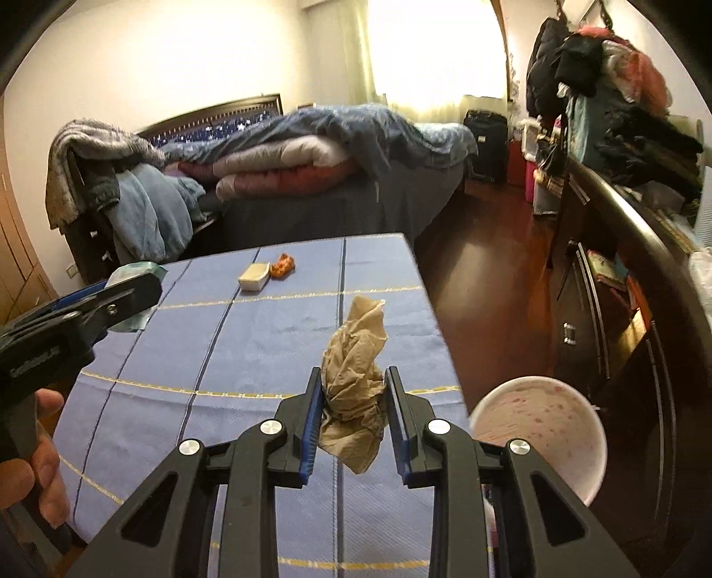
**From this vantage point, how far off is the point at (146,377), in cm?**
27.6 centimetres.

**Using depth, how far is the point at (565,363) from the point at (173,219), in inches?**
51.0 inches.

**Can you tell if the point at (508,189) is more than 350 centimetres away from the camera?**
Nope.

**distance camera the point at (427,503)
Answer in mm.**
163 millimetres.

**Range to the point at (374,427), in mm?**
102 millimetres.

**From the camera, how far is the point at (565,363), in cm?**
60.9 centimetres.

